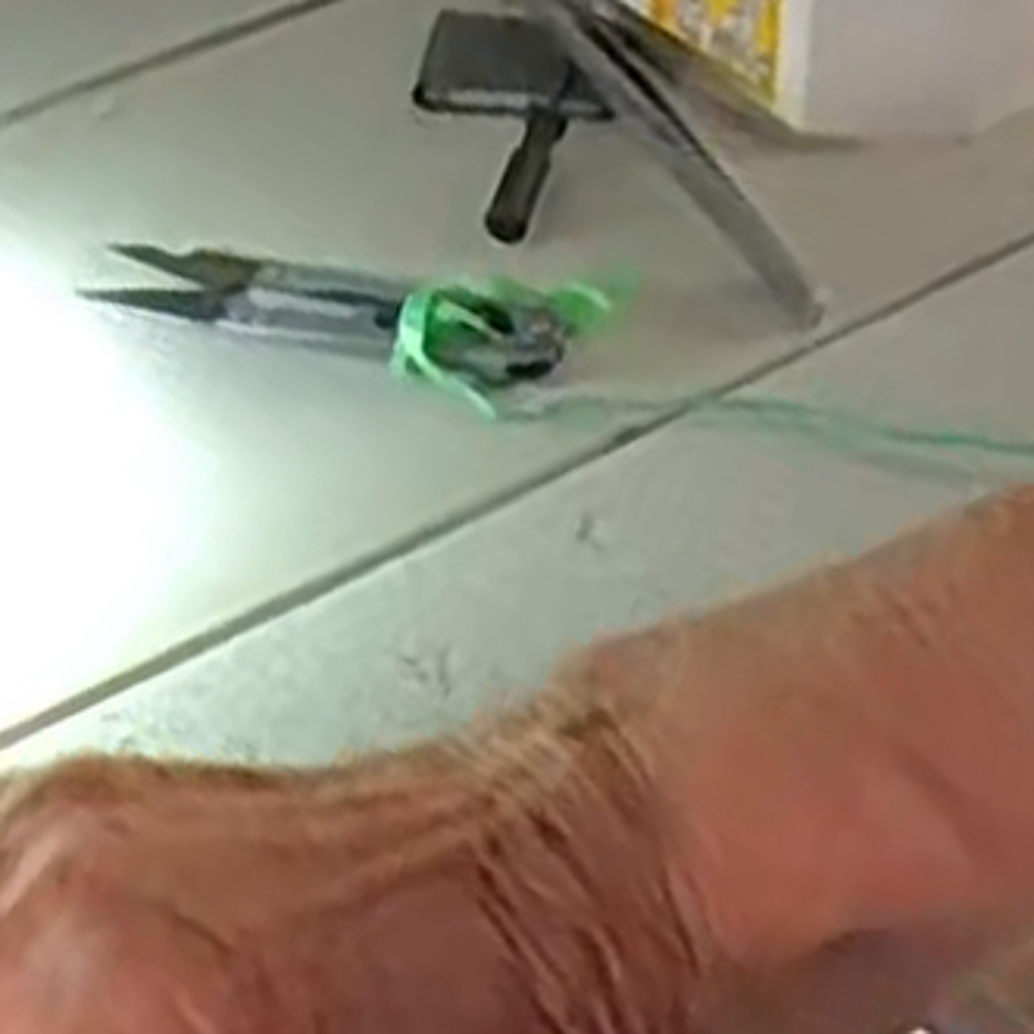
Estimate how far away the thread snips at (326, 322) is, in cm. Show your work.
Edges: (114, 252), (569, 349)
Actual span ≈ 9.4 cm
Span in pixels = sqrt((569 - 114)^2 + (349 - 252)^2) = 465 px
Focal length ≈ 2230 px
Distance from the camera = focal length * actual span / span in pixels = 2230 * 9.4 / 465 = 45.1 cm
